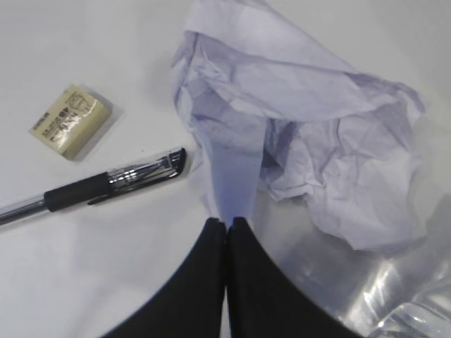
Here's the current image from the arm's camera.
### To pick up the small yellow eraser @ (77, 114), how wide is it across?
3.1 cm, roughly.

